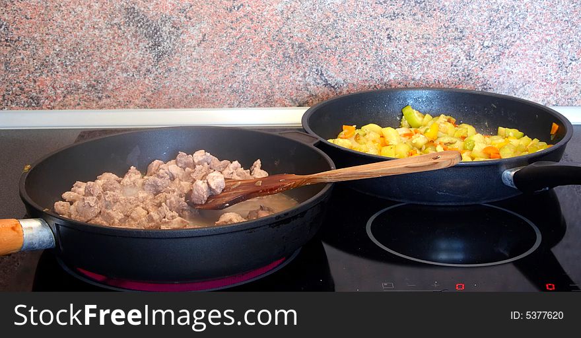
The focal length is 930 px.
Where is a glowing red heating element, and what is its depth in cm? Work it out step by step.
Location: (179, 285)
Opposite edges: (78, 271), (284, 259)
Size in pixels = √((284 − 78)² + (271 − 259)²) = 206 px
Physical size ≈ 18.3 cm
Distance from the camera = focal length × physical size ÷ size in pixels = 930 × 18.3 ÷ 206 = 82.6 cm
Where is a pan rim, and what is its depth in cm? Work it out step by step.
Location: (174, 231)
Opposite edges: (26, 202), (330, 189)
Size in pixels = √((330 − 26)² + (202 − 189)²) = 304 px
Physical size ≈ 25.1 cm
Distance from the camera = focal length × physical size ÷ size in pixels = 930 × 25.1 ÷ 304 = 76.8 cm
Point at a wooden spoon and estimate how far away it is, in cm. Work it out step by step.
Location: (329, 176)
Opposite edges: (188, 200), (461, 156)
Size in pixels = √((461 − 188)² + (200 − 156)²) = 277 px
Physical size ≈ 26.4 cm
Distance from the camera = focal length × physical size ÷ size in pixels = 930 × 26.4 ÷ 277 = 88.6 cm
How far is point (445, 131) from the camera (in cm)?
109.9
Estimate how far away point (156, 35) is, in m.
1.154
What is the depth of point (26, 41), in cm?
114.9
